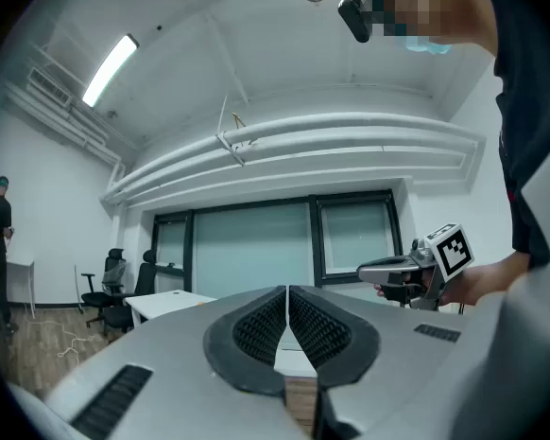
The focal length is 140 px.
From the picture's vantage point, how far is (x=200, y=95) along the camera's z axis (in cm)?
158.5

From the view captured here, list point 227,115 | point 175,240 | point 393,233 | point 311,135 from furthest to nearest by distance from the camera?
point 175,240, point 227,115, point 393,233, point 311,135

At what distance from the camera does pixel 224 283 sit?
1.72 metres

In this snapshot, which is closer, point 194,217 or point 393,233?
point 393,233

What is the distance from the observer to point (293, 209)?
5.430 feet

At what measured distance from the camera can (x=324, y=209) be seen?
1545 mm

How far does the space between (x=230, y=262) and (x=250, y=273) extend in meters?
0.31

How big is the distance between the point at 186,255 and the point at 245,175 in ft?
4.56

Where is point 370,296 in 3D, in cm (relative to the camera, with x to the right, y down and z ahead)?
(100.8, 83.4, 123.2)

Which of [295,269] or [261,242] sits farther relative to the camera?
[261,242]

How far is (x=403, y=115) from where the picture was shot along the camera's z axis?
683mm

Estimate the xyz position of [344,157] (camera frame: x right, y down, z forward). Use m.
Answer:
(0.656, -0.596, 1.194)

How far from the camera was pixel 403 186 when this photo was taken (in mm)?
1101

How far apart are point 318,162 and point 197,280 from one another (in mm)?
2164

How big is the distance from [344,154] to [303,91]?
1193 mm

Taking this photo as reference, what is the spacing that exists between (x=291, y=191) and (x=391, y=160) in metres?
1.10

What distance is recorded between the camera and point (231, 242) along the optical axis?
1.79 meters

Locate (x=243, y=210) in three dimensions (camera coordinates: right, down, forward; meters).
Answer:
(-0.412, -0.122, 1.834)

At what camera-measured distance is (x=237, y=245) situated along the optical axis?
1762 mm

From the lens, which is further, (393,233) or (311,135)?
(393,233)

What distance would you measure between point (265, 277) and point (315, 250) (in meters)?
0.66

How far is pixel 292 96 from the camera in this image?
1551mm

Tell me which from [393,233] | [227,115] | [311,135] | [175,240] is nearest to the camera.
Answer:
[311,135]
